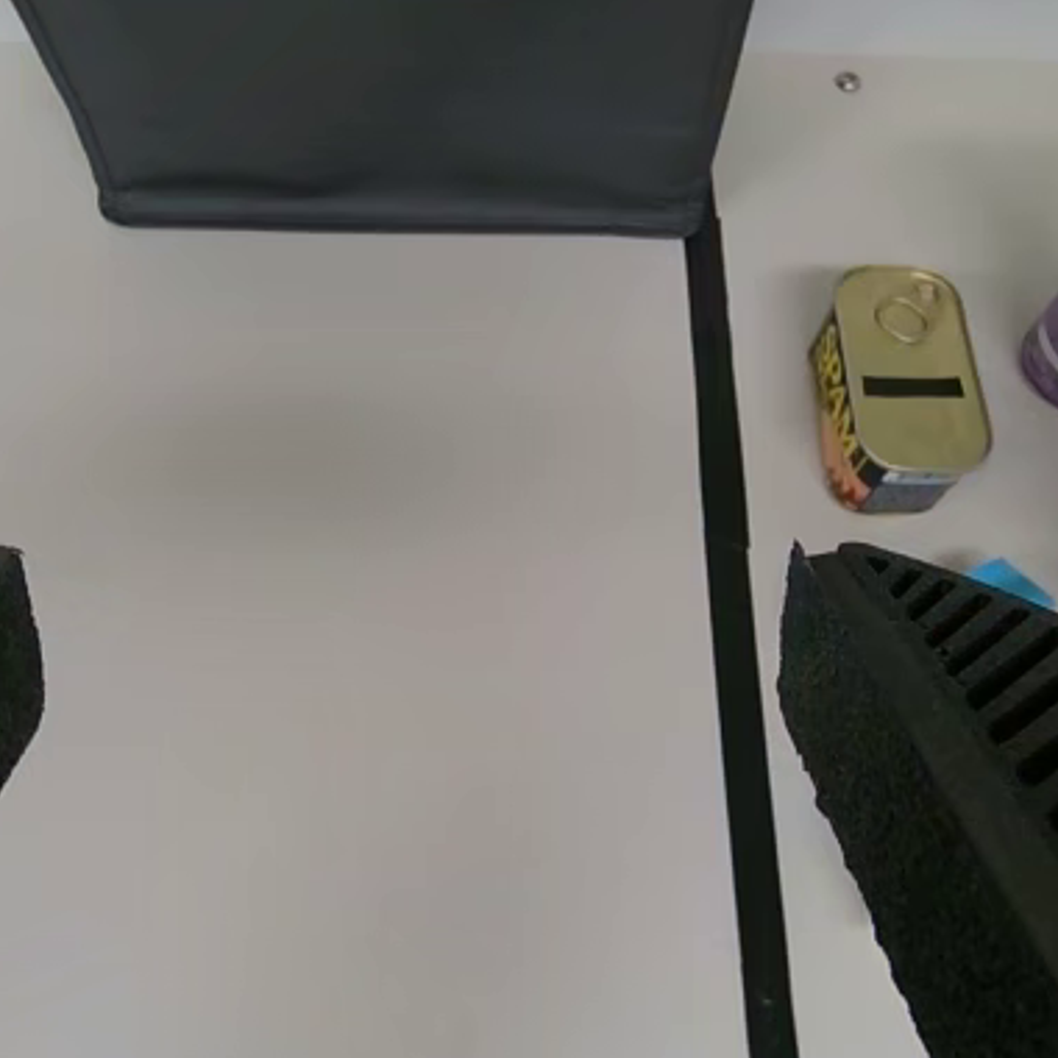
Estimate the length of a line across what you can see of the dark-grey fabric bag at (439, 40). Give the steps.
True size ~ 29.1 cm
Opposite edges: (34, 40), (741, 40)
Size in pixels = 741 - 34 = 707 px
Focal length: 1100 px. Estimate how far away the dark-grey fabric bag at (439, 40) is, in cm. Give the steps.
Depth = focal length * true size / size in pixels = 1100 * 29.1 / 707 = 45.3 cm
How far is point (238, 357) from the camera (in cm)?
51.0
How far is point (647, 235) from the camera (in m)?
0.542
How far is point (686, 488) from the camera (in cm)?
48.7
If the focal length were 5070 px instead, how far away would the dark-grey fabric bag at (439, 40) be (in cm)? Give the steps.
Depth = focal length * true size / size in pixels = 5070 * 29.1 / 707 = 208.7 cm
